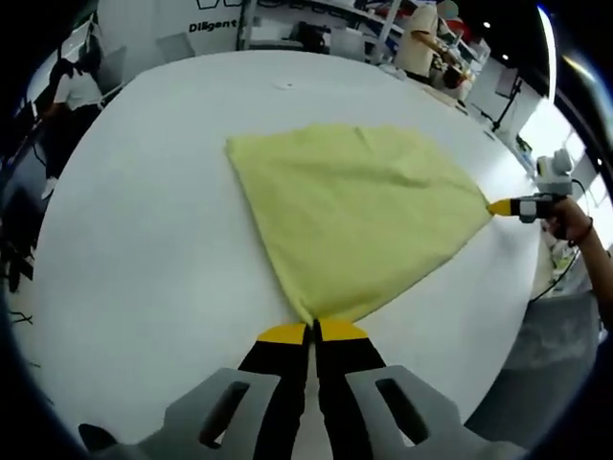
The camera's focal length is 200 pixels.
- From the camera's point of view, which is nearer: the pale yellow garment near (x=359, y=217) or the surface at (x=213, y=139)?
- The pale yellow garment near (x=359, y=217)
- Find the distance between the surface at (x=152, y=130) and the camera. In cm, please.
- 20.2 centimetres
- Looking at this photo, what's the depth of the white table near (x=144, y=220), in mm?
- 135 millimetres
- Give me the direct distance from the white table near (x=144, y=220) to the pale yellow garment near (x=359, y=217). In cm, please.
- 19.3 centimetres
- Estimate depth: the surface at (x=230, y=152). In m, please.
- 0.192 metres
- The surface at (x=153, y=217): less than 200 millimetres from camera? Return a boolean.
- True
